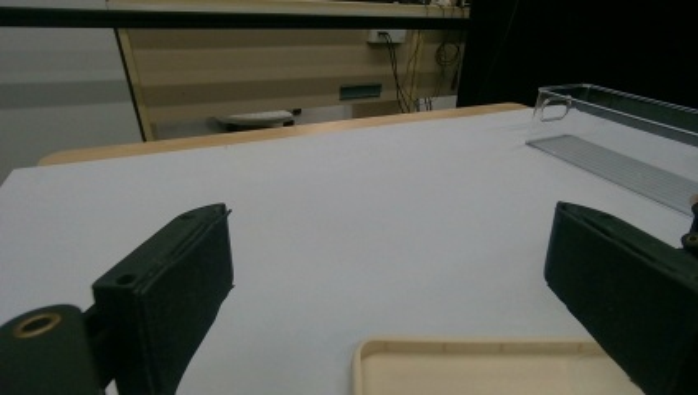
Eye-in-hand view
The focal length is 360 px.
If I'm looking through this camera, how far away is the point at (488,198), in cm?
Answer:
34.4
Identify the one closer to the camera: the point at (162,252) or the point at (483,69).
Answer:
point at (162,252)
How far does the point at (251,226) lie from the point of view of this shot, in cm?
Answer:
28.5
